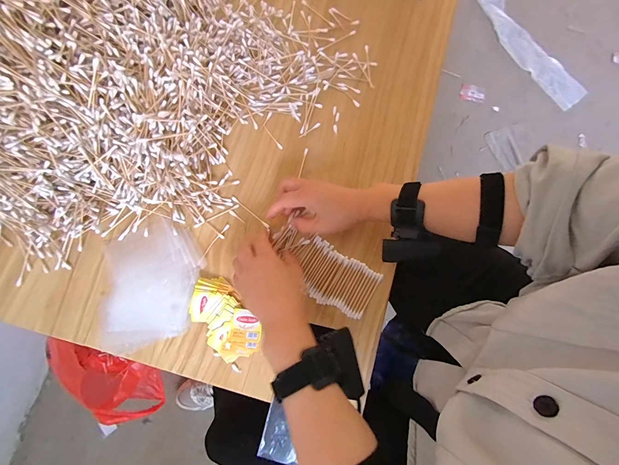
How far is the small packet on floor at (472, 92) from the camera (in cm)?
102.0
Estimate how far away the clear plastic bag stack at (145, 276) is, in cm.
40.8
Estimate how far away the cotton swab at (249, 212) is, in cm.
43.7
